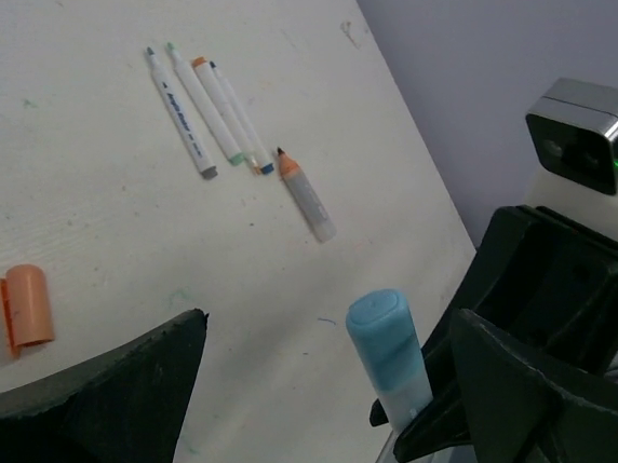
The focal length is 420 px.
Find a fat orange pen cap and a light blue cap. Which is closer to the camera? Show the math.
Fat orange pen cap: at (25, 288), depth ≈ 20.5 cm
Light blue cap: at (380, 326), depth ≈ 14.6 cm
Compare the depths: 14.6 < 20.5
Answer: light blue cap
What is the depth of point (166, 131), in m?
0.325
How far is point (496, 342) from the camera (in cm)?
10.8
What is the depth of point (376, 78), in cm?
66.7
